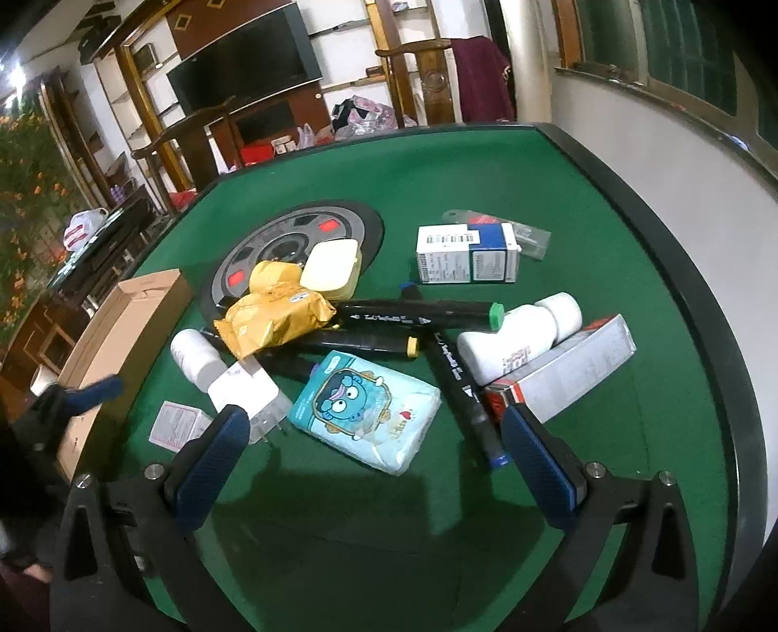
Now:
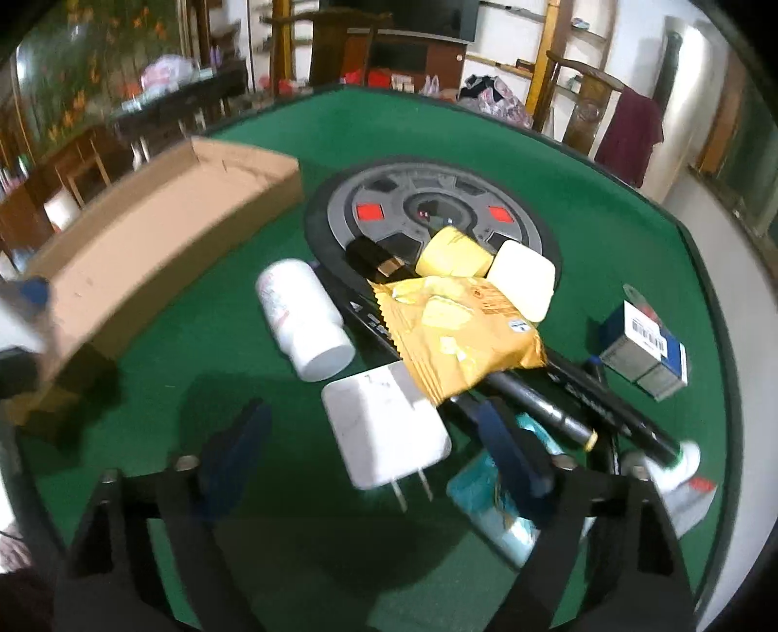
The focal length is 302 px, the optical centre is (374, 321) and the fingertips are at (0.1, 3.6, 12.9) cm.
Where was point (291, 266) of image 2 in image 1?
[182, 333]
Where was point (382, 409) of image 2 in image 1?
[236, 385]
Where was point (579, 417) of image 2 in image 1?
[395, 333]
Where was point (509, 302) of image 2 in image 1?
[298, 287]
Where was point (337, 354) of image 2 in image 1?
[213, 368]
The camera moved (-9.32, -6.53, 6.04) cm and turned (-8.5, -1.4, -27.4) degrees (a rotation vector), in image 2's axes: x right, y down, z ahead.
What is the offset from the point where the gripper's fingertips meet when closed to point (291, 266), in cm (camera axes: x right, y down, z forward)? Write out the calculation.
In image 1: (182, 333)
Lens distortion: too large to triangulate
Depth: about 15.7 cm
Right of the camera: about -4.5 cm
Down from the camera: about -2.9 cm
Offset = (right, down, depth) - fingertips = (-4.5, -2.9, 15.7) - (0.1, 3.6, 12.9) = (-4.6, -6.5, 2.8) cm
Between the fingers? no
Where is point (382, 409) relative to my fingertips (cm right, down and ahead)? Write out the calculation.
In image 1: (236, 385)
Lens distortion: too large to triangulate
Depth: about 12.5 cm
Right of the camera: about 0.4 cm
Down from the camera: about 3.8 cm
Offset = (right, down, depth) - fingertips = (0.4, 3.8, 12.5) - (0.1, 3.6, 12.9) = (0.3, 0.2, -0.4) cm
Between the fingers? yes
